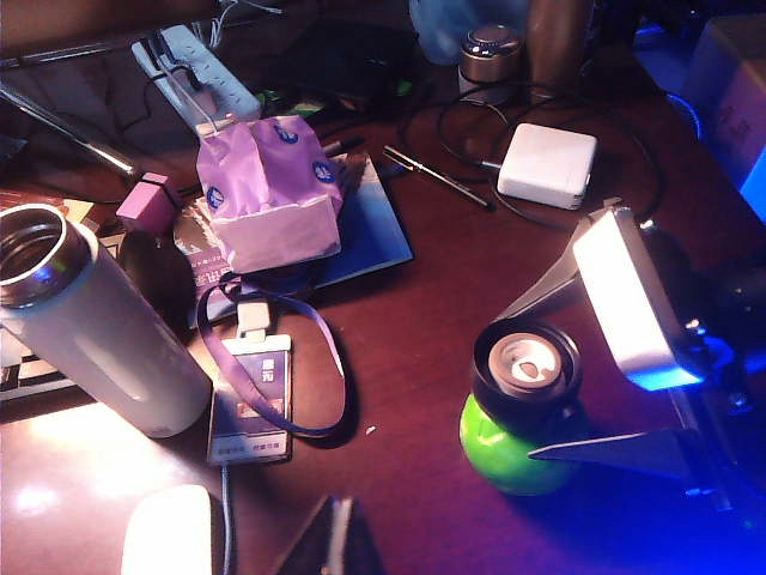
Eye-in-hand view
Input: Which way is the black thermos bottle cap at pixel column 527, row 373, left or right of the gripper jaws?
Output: Right
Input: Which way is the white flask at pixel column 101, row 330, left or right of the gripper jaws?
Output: Left
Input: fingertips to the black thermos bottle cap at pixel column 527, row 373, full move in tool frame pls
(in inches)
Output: 3.3 inches right, 4.4 inches down, 7.2 inches forward
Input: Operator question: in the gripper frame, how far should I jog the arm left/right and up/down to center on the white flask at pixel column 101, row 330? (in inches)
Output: 6.3 inches left, 3.6 inches down
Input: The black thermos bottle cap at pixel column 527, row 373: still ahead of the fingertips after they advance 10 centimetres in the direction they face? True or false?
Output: True
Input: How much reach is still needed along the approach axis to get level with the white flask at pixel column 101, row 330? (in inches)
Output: 7.7 inches
